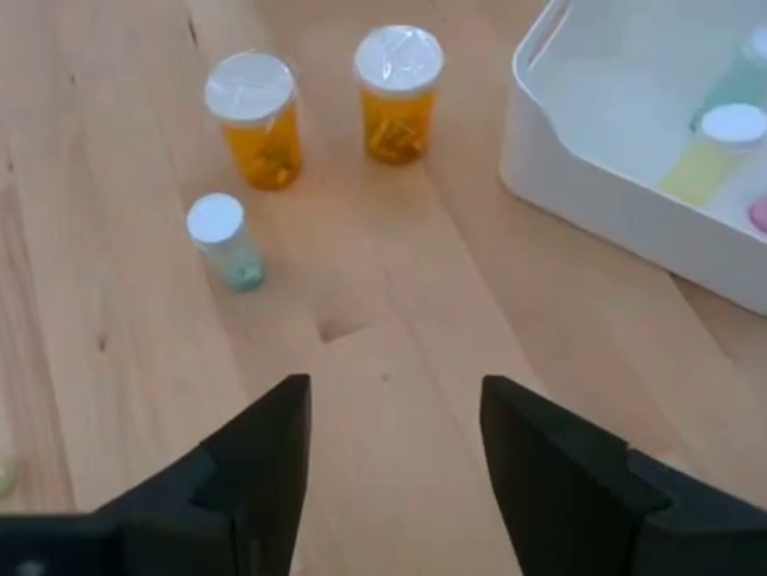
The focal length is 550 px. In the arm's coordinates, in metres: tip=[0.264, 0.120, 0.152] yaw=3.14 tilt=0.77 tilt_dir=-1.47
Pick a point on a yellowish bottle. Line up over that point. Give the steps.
Yellowish bottle: pixel (397, 56)
Where the gripper would land: (408, 478)
Gap right in the picture ~ 0.004 m
Gap up in the picture ~ 0.200 m
Picture right, in the arm's axes = (cos(yaw), sin(yaw)) = (cos(3.14), sin(3.14)) = (-1.000, 0.002)
Picture up, in the arm's axes = (-sin(yaw), cos(yaw)) = (-0.002, -1.000)
Move = gap right * picture right + gap up * picture up = 0.004 * (-1.000, 0.002) + 0.200 * (-0.002, -1.000) = (-0.004, -0.200) m
Goal = tip + move = (0.264, 0.120) + (-0.004, -0.200) = (0.260, -0.080) m
Length of the move = sqrt((-0.004)**2 + (-0.200)**2) = 0.200 m
Lined up already (within 0.02 m)? 0.200 >= 0.02, so no
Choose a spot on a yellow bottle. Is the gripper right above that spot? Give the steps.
Yellow bottle: pixel (251, 81)
Where the gripper would land: (408, 478)
Gap right in the picture ~ -0.070 m
Gap up in the picture ~ 0.186 m
Picture right, in the arm's axes = (cos(yaw), sin(yaw)) = (cos(3.14), sin(3.14)) = (-1.000, 0.002)
Picture up, in the arm's axes = (-sin(yaw), cos(yaw)) = (-0.002, -1.000)
Move = gap right * picture right + gap up * picture up = -0.070 * (-1.000, 0.002) + 0.186 * (-0.002, -1.000) = (0.070, -0.186) m
Goal = tip + move = (0.264, 0.120) + (0.070, -0.186) = (0.334, -0.066) m
Length of the move = sqrt(0.070**2 + (-0.186)**2) = 0.199 m
Lined up (within 0.02 m)? 0.199 >= 0.02, so no
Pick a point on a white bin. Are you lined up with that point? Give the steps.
White bin: pixel (621, 59)
Where the gripper would land: (408, 478)
Gap right in the picture ~ 0.148 m
Gap up in the picture ~ 0.254 m
Picture right, in the arm's axes = (cos(yaw), sin(yaw)) = (cos(3.14), sin(3.14)) = (-1.000, 0.002)
Picture up, in the arm's axes = (-sin(yaw), cos(yaw)) = (-0.002, -1.000)
Move = gap right * picture right + gap up * picture up = 0.148 * (-1.000, 0.002) + 0.254 * (-0.002, -1.000) = (-0.149, -0.254) m
Goal = tip + move = (0.264, 0.120) + (-0.149, -0.254) = (0.115, -0.134) m
Length of the move = sqrt((-0.149)**2 + (-0.254)**2) = 0.294 m
Lined up (within 0.02 m)? 0.294 >= 0.02, so no
